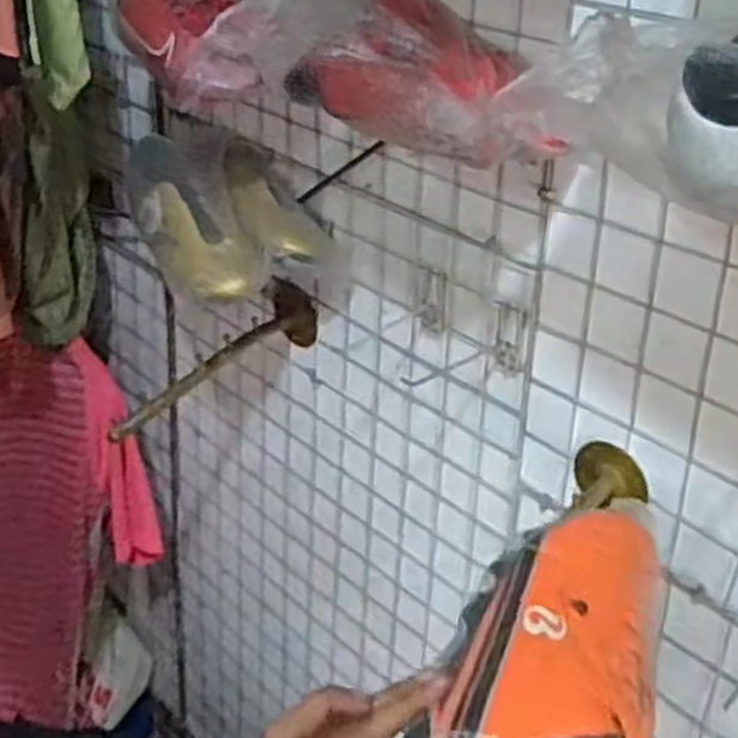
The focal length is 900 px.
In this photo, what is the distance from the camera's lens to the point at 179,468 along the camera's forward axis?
4.782 feet

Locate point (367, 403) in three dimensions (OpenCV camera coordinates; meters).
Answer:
(0.002, 0.032, 1.062)

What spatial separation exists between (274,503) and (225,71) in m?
0.669

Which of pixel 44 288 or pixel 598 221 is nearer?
pixel 598 221

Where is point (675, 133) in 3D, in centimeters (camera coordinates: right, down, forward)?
(16.7, -12.7, 46.3)

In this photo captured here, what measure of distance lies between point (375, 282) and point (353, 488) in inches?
11.55

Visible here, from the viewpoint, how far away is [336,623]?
1.269 metres

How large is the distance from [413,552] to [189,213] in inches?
18.30

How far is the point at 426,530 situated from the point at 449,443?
0.444 ft

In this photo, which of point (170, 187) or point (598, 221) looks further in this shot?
point (170, 187)

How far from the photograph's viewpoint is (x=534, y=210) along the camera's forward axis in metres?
0.779

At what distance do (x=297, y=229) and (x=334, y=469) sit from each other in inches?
12.90

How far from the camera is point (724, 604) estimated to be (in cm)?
79.0

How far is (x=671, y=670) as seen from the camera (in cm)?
85.7

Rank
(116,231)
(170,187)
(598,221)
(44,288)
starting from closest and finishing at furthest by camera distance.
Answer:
(598,221)
(170,187)
(44,288)
(116,231)

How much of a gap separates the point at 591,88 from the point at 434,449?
0.571 metres

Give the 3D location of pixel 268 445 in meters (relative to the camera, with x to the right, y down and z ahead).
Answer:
(-0.127, 0.090, 1.247)

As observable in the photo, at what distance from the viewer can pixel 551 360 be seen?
2.724 feet

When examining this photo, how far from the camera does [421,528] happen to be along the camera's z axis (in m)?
1.076

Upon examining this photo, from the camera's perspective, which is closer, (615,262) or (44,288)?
(615,262)

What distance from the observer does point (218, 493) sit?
1.364m

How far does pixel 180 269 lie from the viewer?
93.4 centimetres

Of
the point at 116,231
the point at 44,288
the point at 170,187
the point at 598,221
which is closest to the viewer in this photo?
the point at 598,221
